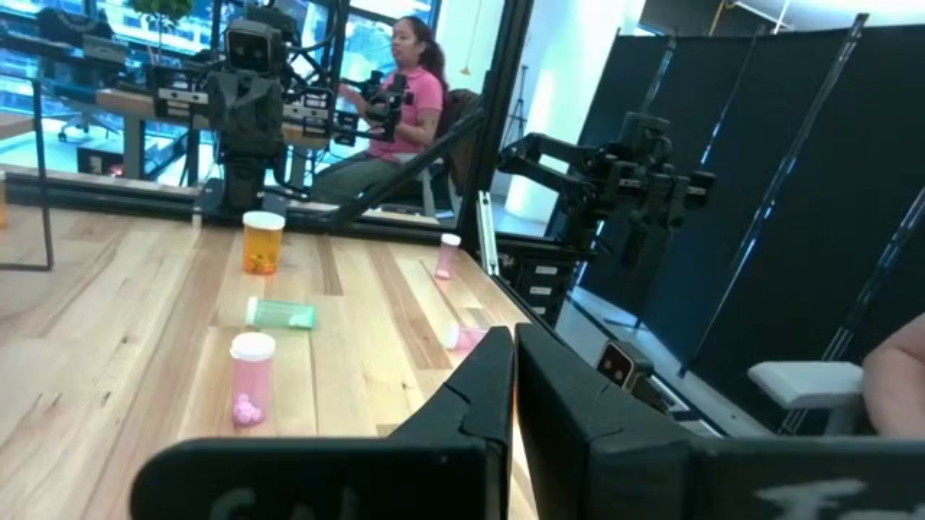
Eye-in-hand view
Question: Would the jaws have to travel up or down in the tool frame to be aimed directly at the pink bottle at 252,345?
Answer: down

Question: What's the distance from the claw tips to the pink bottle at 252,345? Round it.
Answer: 26 centimeters

